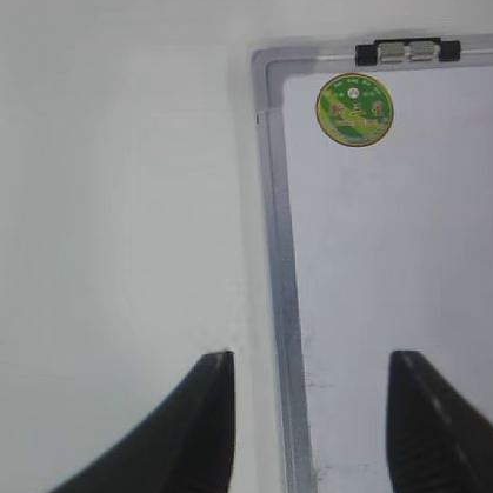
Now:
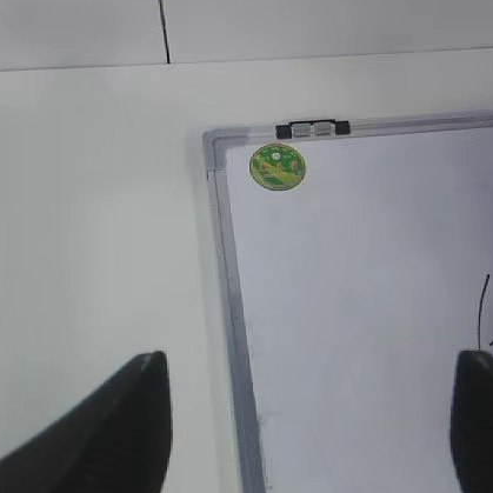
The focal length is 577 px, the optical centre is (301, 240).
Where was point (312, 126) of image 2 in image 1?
[407, 47]
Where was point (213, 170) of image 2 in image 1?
[266, 111]
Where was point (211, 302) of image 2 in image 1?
[257, 306]
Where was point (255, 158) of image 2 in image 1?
[324, 95]
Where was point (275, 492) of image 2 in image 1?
out of view
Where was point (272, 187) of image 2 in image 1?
[346, 141]
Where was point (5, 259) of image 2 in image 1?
out of view
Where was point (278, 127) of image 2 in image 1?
[359, 48]
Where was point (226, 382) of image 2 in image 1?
[274, 419]
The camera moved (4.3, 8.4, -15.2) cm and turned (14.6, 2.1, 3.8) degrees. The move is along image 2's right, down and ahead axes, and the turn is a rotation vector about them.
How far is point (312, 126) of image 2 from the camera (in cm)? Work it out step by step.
In image 1: (407, 47)
Lens distortion: small
Corrected for the turn = (407, 47) rotated by (-14.6, -2.1, -3.8) degrees = (373, 196)
Disparity in y = 196 − 126 = 70 px
Pixels from centre = 196 − 240 = -44 px
Depth = (focal length × move down − pixels from centre × move ahead) / disparity = (577 × 8.4 − (-44) × (-15.2)) / 70 = (4846.8 − 668.8) / 70 = 4178 / 70 = 59.7 cm
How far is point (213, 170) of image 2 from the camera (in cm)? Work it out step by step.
In image 1: (266, 111)
Lens distortion: small
Corrected for the turn = (266, 111) rotated by (-14.6, -2.1, -3.8) degrees = (242, 263)
Disparity in y = 263 − 170 = 93 px
Pixels from centre = 263 − 240 = 23 px
Depth = (focal length × move down − pixels from centre × move ahead) / disparity = (577 × 8.4 − 23 × (-15.2)) / 93 = (4846.8 − (-349.6)) / 93 = 5196.4 / 93 = 55.9 cm
